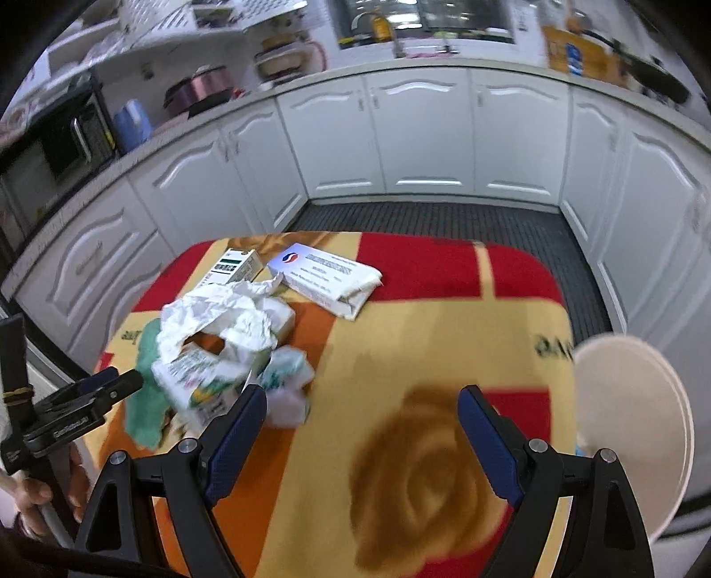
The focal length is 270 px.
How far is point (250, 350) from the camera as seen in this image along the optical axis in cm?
20.5

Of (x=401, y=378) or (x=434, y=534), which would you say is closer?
(x=434, y=534)

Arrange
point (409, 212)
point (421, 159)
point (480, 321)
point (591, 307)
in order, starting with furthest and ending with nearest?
point (409, 212), point (421, 159), point (591, 307), point (480, 321)

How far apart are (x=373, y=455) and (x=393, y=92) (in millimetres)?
1285

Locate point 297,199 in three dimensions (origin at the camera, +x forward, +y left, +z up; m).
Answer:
(1.369, 0.328, 0.631)

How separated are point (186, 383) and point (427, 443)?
0.157m

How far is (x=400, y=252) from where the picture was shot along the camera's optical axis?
281 millimetres

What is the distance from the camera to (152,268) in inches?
24.98

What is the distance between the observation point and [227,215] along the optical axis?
916 mm

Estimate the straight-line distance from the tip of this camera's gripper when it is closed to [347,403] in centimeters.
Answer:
6.6

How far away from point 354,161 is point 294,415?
1340mm

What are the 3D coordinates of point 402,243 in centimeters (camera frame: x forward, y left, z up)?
(29.0, -4.8, 7.9)

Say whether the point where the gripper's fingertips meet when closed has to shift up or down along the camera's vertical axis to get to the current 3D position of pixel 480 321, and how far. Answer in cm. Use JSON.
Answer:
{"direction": "up", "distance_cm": 3.2}

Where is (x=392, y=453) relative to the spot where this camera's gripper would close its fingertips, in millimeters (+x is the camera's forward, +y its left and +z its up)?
(31, -21, -52)

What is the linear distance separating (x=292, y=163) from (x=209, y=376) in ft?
4.672

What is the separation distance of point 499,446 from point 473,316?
15.3 centimetres

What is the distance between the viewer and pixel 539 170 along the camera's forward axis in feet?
3.093

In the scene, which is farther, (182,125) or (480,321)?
(182,125)

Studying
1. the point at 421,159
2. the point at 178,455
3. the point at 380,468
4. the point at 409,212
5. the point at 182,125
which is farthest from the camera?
the point at 409,212

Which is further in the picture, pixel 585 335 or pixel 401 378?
pixel 585 335

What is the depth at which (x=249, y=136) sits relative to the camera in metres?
0.918

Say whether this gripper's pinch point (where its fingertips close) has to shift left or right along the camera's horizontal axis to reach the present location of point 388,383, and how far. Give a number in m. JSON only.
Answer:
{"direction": "right", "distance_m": 0.021}

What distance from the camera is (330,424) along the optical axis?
0.181m

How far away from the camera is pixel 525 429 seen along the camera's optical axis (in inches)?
5.76

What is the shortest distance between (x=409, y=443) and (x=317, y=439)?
62mm

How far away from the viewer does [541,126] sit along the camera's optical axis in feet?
2.534

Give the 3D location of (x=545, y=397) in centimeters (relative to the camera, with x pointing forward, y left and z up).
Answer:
(15.5, -13.3, -5.8)
